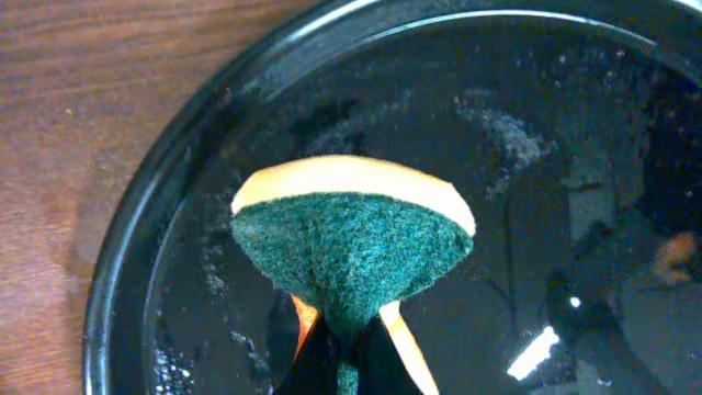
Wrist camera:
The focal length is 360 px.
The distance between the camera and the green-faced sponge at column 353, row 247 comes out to 8.1cm.
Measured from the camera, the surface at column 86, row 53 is 15.4cm away.
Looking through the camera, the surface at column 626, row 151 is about 16.6cm away.
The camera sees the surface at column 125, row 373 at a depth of 16.6cm.
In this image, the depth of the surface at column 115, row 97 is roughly 15.8cm.
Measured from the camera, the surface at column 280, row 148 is 15.7cm away.
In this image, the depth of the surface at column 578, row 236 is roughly 17.3cm.
